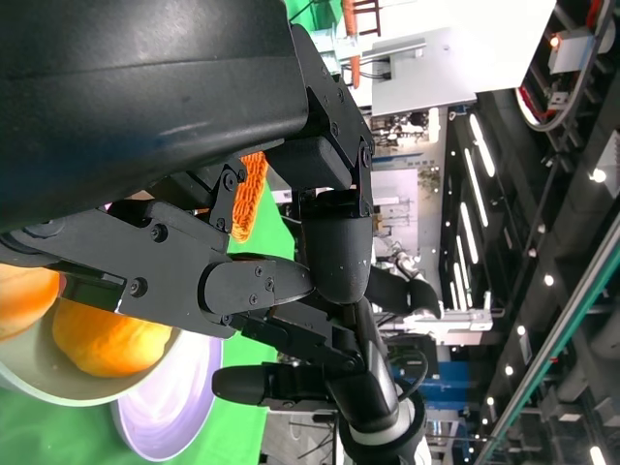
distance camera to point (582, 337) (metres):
4.46
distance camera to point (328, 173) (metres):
0.12
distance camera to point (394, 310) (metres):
2.17
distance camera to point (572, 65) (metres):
4.01
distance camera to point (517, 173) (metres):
5.50
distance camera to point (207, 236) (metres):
0.12
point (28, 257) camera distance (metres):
0.07
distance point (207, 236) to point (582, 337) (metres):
5.54
